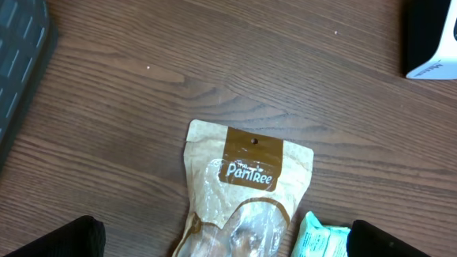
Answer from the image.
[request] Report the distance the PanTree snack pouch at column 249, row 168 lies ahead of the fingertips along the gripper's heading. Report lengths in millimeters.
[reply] 171 mm
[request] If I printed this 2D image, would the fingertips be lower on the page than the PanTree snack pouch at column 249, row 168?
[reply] Yes
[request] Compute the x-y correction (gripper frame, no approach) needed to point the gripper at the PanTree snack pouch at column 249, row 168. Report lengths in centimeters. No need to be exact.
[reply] Right 3 cm; down 8 cm
